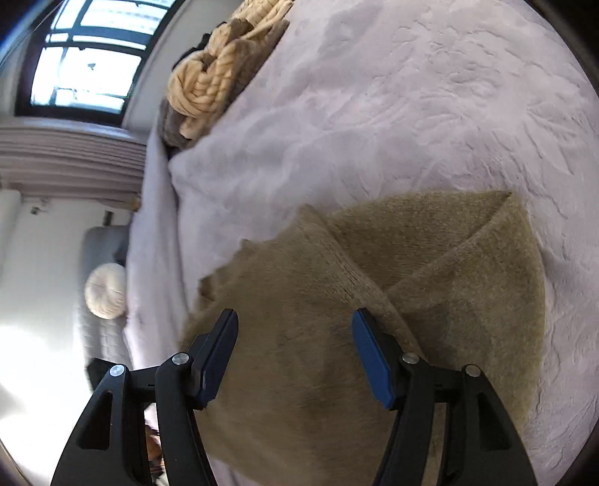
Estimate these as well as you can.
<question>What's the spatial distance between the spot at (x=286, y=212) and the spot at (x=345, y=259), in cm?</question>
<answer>7.0 centimetres.</answer>
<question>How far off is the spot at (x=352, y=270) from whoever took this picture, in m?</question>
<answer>0.132 metres.</answer>
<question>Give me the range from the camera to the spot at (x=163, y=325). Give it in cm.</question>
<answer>48.6 centimetres.</answer>
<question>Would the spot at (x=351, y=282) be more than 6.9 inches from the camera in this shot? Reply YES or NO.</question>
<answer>NO.</answer>
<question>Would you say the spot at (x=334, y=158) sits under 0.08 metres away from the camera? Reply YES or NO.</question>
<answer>NO.</answer>
